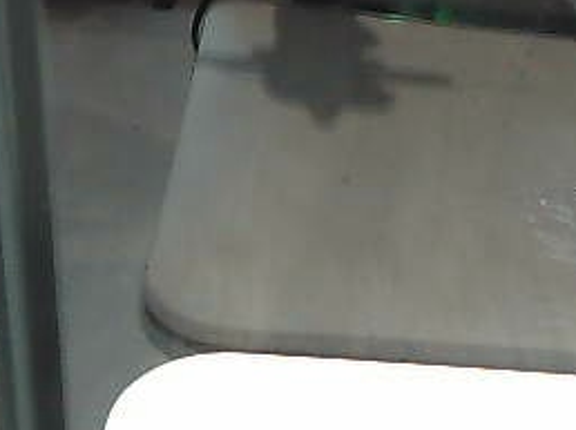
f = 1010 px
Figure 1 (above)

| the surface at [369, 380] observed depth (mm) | 438 |
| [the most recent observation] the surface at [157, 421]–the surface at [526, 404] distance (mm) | 157 |
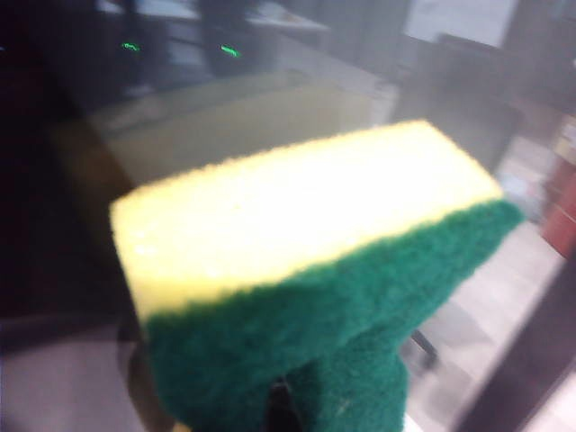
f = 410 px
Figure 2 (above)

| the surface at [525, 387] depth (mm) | 603 |
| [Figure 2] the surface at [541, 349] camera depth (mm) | 570 |
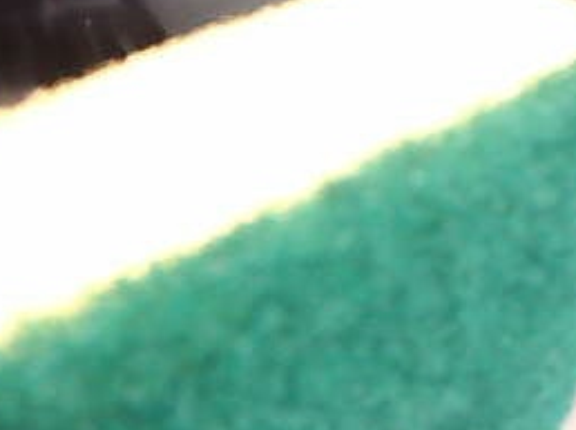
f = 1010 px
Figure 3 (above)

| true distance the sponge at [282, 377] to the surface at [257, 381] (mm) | 2 |
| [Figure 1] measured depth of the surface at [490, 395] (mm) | 435 |
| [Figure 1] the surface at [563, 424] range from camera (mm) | 422 |
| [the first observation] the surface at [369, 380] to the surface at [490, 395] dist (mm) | 53 |
